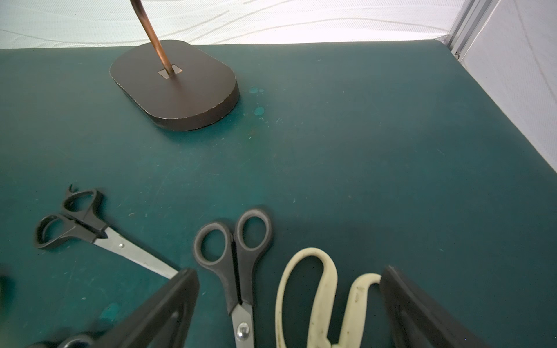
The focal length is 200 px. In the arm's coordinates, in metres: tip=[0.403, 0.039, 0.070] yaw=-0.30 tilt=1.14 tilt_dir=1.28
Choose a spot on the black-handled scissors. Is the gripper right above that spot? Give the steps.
Black-handled scissors: at (240, 311)
Spot straight below the gripper: (281, 299)
Offset right in the image ≈ -0.028 m
Offset up in the image ≈ -0.005 m
Image right, in the arm's axes = (cos(yaw), sin(yaw)) = (cos(-0.30), sin(-0.30)) = (0.955, -0.296)
Image up, in the arm's axes = (-sin(yaw), cos(yaw)) = (0.296, 0.955)
Move = offset right * image right + offset up * image up = -0.028 * (0.955, -0.296) + (-0.005) * (0.296, 0.955) = (-0.028, 0.004) m
Target = tip + move = (0.403, 0.039) + (-0.028, 0.004) = (0.375, 0.043) m
Distance to move = sqrt((-0.028)^2 + 0.004^2) = 0.028 m
Lined up (within 0.02 m)? 0.028 >= 0.02, so no
